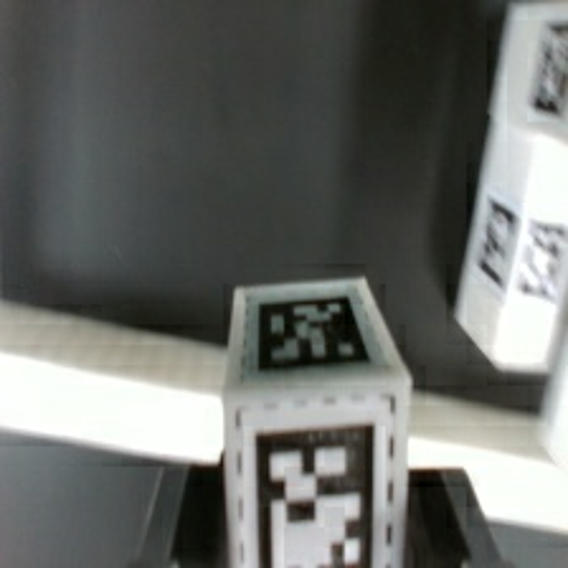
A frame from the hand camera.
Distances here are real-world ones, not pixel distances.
The spot at column 188, row 333 from the spot at column 399, row 128, distance?
Answer: 11.9 centimetres
The spot at column 528, row 399 from the spot at column 34, row 34, distance?
Answer: 26.8 centimetres
The spot at column 399, row 31 from the spot at column 6, row 122, distance?
Answer: 18.0 centimetres
Which is closer to the camera if you compare the spot at column 528, row 399 and the spot at column 97, row 26?
Answer: the spot at column 97, row 26
Camera-to-spot at column 6, row 122 range?
Answer: 18.1 centimetres
Give me the depth of the spot at column 34, row 34.
Answer: 17.6 centimetres
